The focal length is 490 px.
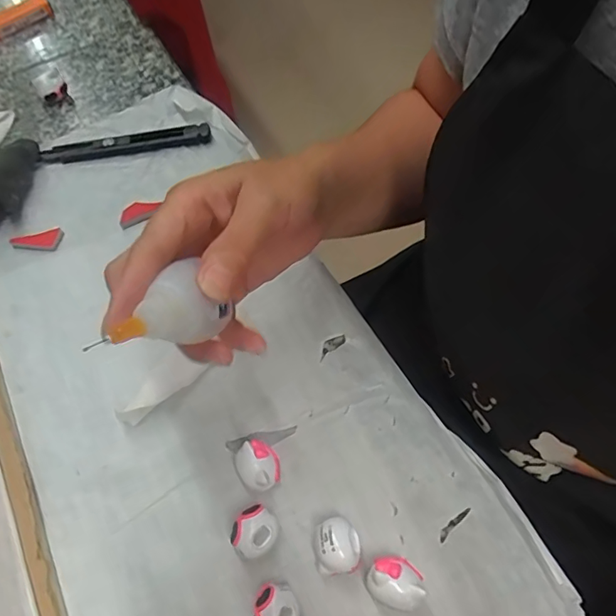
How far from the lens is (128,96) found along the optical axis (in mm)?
409

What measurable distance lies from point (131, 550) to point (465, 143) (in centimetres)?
26.3

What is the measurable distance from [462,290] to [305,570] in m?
0.163

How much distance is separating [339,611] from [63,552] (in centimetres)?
14.6

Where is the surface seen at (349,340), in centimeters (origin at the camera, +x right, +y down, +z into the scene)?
(2.4, 2.1, 30.2)

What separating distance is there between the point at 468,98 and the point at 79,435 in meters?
0.268

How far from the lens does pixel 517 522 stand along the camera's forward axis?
25.5 cm

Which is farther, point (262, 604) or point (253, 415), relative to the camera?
point (253, 415)

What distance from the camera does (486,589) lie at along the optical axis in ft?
0.778

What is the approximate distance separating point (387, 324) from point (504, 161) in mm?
197

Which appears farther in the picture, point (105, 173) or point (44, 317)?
point (105, 173)

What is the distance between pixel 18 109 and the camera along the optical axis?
0.400 m

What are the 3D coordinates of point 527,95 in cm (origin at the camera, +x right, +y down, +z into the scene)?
(9.1, -8.9, 22.5)

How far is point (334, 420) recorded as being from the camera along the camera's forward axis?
0.901 feet

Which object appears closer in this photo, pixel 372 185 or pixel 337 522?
pixel 337 522

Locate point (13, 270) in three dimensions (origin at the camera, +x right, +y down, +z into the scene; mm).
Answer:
(-204, -26, 320)

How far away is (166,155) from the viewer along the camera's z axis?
372 mm

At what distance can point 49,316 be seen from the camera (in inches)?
11.80

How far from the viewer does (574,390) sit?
22.4 centimetres

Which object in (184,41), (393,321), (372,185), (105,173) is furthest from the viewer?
(184,41)

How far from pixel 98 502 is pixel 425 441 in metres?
0.183

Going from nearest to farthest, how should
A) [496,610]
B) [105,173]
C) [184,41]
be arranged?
[496,610], [105,173], [184,41]

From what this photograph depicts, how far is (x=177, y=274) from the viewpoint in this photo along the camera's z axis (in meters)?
0.184
